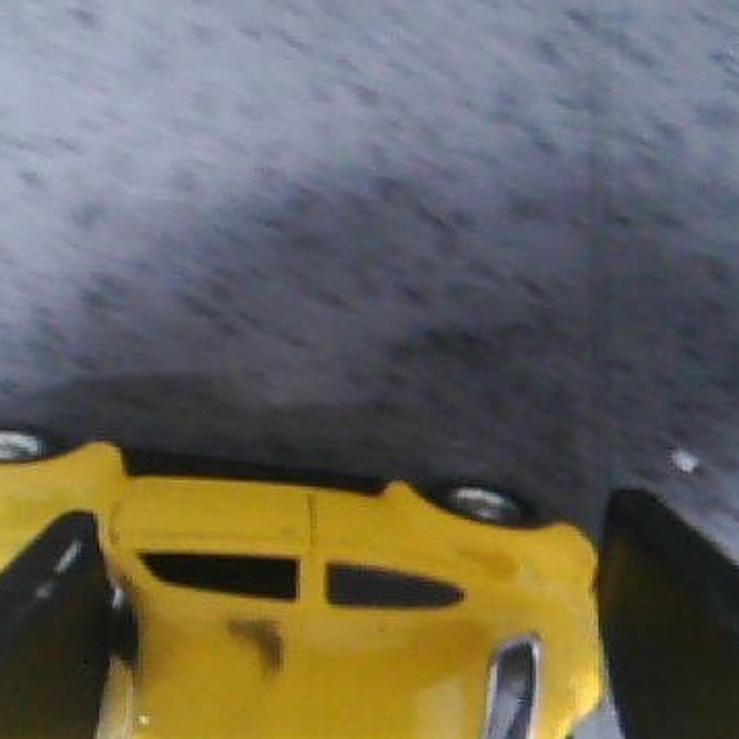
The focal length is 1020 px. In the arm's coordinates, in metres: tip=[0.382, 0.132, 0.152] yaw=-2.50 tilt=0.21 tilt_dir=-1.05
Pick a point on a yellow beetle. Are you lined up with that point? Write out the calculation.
Yellow beetle: pixel (359, 648)
Going straight down, the gripper lands at: (371, 579)
Offset right in the image ≈ -0.003 m
Offset up in the image ≈ -0.005 m
Image right, in the arm's axes = (cos(yaw), sin(yaw)) = (cos(-2.50), sin(-2.50)) = (-0.801, -0.598)
Image up, in the arm's axes = (-sin(yaw), cos(yaw)) = (0.598, -0.801)
Move = offset right × image right + offset up × image up = -0.003 × (-0.801, -0.598) + (-0.005) × (0.598, -0.801) = (-0.001, 0.006) m
New position = tip + move = (0.382, 0.132) + (-0.001, 0.006) = (0.381, 0.138) m
Length of the move = √((-0.001)² + 0.006²) = 0.006 m
Lined up (within 0.02 m)? 0.006 < 0.02, so yes
